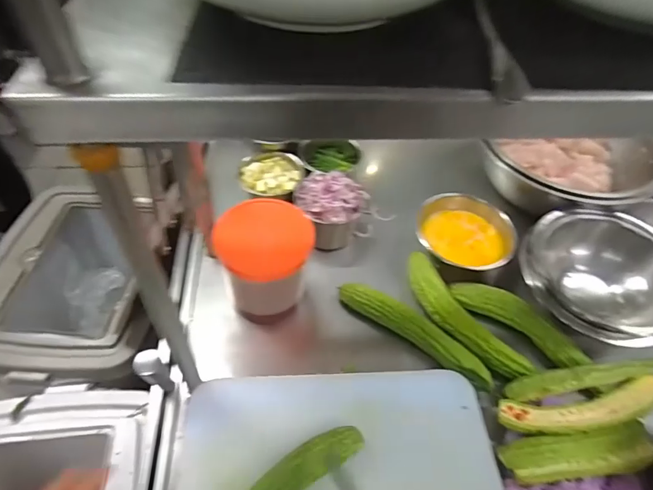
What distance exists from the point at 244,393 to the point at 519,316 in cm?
44.0

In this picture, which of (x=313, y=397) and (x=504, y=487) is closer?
(x=504, y=487)

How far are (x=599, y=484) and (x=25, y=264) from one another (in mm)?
1106

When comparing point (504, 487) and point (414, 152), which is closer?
point (504, 487)

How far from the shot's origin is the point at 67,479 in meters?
0.389

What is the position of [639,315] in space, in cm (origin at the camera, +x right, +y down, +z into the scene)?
(48.5, 10.9, 68.1)

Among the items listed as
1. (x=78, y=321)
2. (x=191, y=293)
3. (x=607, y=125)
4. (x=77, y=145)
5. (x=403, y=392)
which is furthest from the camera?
(x=78, y=321)

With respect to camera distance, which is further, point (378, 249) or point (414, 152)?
point (414, 152)

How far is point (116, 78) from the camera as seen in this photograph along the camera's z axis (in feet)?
0.876

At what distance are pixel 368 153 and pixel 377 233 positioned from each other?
0.288m

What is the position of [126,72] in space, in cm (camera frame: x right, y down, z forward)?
(-12.4, -10.7, 27.3)

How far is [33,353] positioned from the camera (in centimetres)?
85.3

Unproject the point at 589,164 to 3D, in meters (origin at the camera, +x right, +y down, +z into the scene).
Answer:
(0.512, -0.157, 0.855)

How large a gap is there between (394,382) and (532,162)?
0.522 metres

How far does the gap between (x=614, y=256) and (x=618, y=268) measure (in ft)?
0.068

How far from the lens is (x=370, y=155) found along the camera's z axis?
1.064 m

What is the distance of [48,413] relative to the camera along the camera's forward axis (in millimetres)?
761

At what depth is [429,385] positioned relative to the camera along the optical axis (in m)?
0.651

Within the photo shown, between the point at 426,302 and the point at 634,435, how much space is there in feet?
1.056

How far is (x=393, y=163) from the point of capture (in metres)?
1.055

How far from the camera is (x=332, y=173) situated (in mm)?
783

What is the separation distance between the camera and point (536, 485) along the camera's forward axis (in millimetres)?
541

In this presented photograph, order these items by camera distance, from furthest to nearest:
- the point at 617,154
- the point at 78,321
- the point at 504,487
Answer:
1. the point at 78,321
2. the point at 617,154
3. the point at 504,487
